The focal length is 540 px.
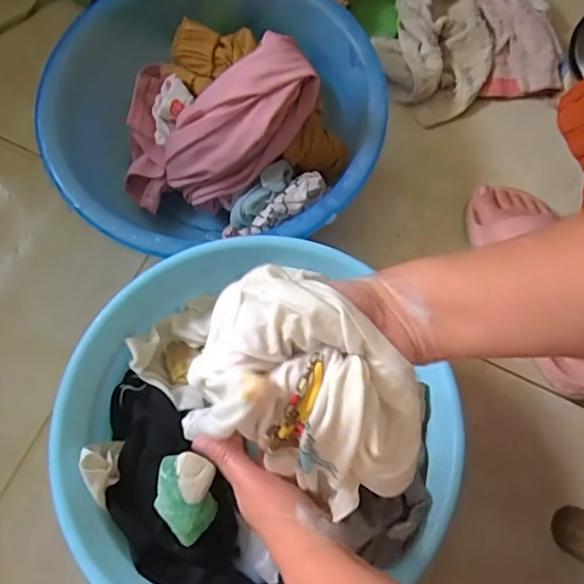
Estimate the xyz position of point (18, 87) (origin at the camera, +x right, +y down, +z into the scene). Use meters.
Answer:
(-0.369, -0.275, 0.724)

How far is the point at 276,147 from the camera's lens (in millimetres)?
554

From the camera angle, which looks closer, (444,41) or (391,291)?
(391,291)

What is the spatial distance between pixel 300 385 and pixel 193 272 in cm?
27.2

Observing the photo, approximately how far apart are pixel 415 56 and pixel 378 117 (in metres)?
0.200

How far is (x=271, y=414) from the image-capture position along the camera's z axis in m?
0.280

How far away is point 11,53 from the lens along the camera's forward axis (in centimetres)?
74.2

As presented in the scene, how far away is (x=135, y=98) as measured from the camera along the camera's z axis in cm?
61.0

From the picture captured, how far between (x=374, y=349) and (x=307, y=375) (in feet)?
0.128

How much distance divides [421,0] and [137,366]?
2.031 ft

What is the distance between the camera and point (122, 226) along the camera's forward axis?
52.9cm

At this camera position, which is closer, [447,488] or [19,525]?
[447,488]

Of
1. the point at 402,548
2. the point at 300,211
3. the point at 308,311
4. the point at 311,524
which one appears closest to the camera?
the point at 308,311

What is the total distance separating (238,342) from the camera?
283mm

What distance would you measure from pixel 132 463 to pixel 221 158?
0.305 metres

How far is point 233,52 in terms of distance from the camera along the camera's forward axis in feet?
1.991

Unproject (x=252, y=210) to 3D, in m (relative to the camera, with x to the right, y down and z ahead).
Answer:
(-0.042, -0.086, 0.569)

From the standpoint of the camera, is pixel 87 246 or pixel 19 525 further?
pixel 87 246

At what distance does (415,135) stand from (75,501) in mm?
580

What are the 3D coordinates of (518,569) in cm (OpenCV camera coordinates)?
(22.5, 27.6, 53.5)

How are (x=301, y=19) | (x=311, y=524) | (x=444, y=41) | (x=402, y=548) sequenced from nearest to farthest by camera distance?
(x=311, y=524), (x=402, y=548), (x=301, y=19), (x=444, y=41)

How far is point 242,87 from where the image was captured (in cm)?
50.8

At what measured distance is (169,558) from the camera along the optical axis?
45.7cm
